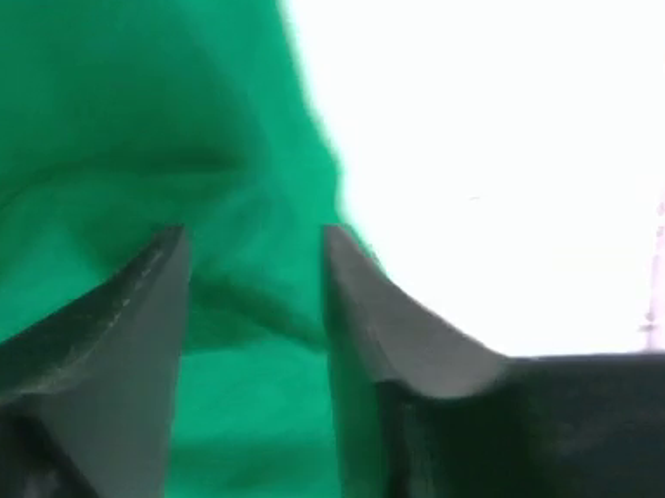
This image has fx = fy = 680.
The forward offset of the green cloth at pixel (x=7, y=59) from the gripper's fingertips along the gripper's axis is 23 mm.
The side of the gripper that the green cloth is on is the left.
